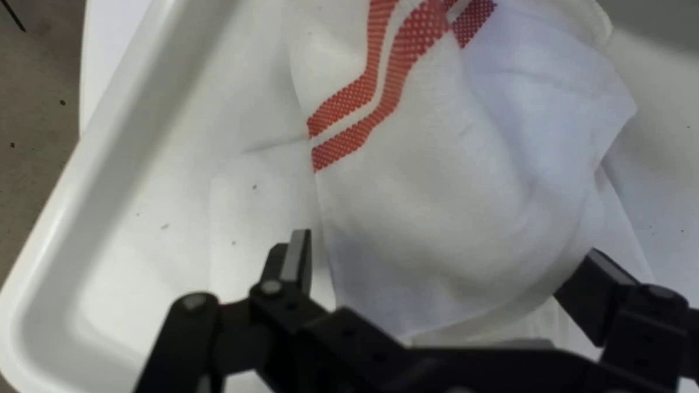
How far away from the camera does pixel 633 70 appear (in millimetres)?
190

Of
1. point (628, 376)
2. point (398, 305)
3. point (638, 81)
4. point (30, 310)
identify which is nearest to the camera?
point (628, 376)

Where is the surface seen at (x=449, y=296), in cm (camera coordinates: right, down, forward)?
(3.3, 3.3, 13.9)

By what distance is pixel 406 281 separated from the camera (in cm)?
14.3

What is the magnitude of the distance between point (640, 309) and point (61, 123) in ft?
3.448

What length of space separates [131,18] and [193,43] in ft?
0.112

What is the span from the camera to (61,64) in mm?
881

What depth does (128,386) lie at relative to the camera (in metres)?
0.186

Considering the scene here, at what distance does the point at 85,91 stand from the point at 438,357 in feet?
0.605

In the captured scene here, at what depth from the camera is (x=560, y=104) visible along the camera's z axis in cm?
14.8

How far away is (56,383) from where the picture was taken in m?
0.171

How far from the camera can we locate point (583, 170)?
0.138m

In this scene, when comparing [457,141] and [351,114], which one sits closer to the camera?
[457,141]

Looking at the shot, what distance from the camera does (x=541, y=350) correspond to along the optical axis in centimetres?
9.9

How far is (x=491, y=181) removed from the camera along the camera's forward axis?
123mm

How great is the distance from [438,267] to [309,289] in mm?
41

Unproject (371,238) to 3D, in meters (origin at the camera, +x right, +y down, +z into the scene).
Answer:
(0.008, 0.014, 0.146)

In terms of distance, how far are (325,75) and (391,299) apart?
82 millimetres

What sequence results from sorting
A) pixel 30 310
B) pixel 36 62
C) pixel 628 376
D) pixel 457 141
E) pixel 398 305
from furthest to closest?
pixel 36 62, pixel 30 310, pixel 398 305, pixel 457 141, pixel 628 376

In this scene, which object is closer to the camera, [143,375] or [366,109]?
[143,375]

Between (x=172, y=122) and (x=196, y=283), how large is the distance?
2.86 inches

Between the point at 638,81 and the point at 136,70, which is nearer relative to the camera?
the point at 136,70

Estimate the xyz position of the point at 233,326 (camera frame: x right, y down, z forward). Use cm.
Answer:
(-2.9, 3.3, 10.7)
